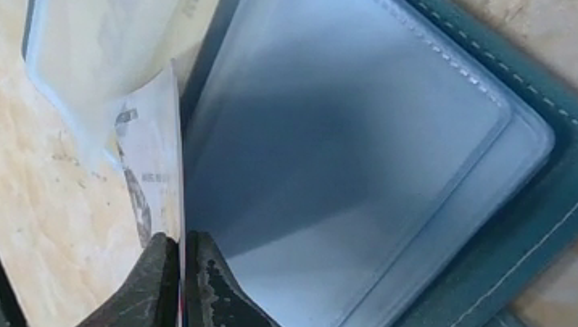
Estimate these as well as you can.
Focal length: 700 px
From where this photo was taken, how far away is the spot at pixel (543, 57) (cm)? roughly 12.2 centimetres
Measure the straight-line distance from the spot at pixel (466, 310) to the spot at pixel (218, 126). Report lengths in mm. roughly 69 millimetres
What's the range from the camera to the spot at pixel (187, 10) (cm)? roughly 16.2 centimetres
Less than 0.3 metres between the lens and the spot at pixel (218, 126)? yep
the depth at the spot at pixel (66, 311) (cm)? roughly 26.7 centimetres
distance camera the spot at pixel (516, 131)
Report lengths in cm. roughly 12.2 centimetres
